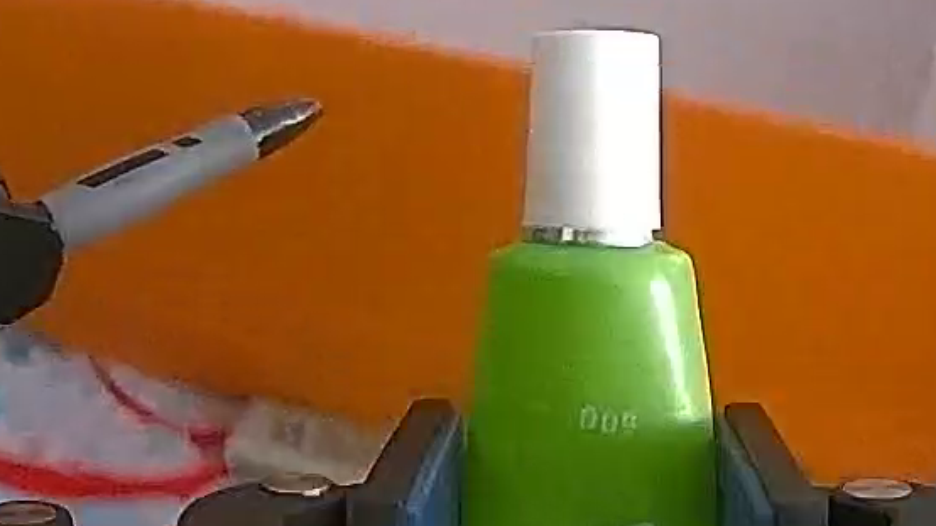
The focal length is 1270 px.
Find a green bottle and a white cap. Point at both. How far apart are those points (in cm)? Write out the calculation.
Green bottle: pixel (590, 455), depth ≈ 12.5 cm
White cap: pixel (590, 82), depth ≈ 13.6 cm
Difference in the image plane ≈ 3.8 cm
Depth difference = 13.6 - 12.5 = 1.1 cm
Straight-line distance = sqrt(difference in the image plane^2 + depth difference^2) = sqrt(3.8^2 + 1.1^2) = 4.0 cm
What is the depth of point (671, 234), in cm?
24.5
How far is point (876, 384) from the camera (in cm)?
25.1
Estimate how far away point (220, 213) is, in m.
0.268
